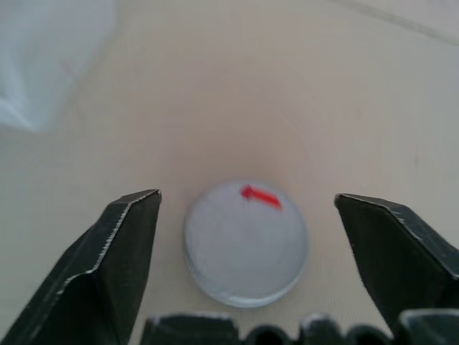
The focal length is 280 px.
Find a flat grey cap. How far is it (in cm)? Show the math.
Location: (246, 242)
Endpoints: (245, 180), (245, 307)
Span in pixels = 307 − 180 = 127 px
Physical span ≈ 5.3 cm
Distance from the camera = focal length × physical span / span in pixels = 280 × 5.3 / 127 = 11.7 cm
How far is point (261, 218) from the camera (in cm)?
12.1
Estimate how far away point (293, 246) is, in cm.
11.5
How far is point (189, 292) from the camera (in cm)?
10.5
